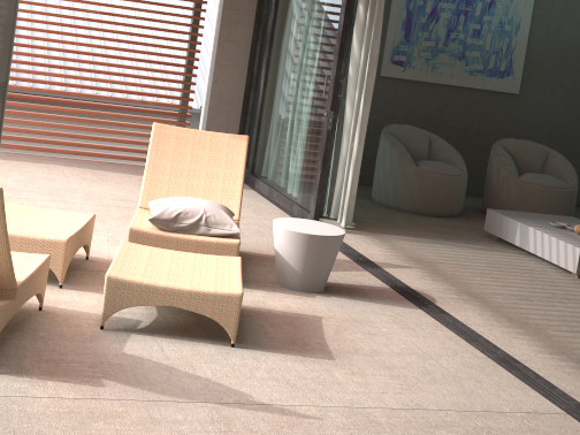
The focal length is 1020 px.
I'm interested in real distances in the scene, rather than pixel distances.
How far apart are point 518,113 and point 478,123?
0.52 metres

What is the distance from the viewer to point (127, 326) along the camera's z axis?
531 centimetres

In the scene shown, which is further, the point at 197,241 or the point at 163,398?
the point at 197,241

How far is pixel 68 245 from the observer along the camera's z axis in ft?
18.8

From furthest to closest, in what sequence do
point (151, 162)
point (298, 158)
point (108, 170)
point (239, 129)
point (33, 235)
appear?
point (239, 129), point (108, 170), point (298, 158), point (151, 162), point (33, 235)

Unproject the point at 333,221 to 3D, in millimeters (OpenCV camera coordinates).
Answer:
(373, 28, 8961)

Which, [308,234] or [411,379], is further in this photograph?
[308,234]

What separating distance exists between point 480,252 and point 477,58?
350 centimetres

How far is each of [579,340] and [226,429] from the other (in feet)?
9.64

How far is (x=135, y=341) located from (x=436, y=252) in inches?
148

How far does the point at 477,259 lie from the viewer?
8.30m

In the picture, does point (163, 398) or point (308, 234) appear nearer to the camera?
point (163, 398)

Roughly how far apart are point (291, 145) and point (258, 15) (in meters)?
2.00

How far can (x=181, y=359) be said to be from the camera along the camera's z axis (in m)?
4.96

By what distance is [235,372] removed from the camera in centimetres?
491

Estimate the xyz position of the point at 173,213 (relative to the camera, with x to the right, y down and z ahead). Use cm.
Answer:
(-73, -3, 635)

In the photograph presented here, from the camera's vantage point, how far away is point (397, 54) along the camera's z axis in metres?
11.1

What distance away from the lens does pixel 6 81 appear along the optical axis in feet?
5.99

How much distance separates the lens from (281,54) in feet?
31.7

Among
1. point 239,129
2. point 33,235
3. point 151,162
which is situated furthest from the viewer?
point 239,129

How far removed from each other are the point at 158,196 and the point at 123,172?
3090 mm

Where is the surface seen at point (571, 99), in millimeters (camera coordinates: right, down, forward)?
(3263, -1377, 11898)

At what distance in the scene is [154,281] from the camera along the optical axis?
5175mm
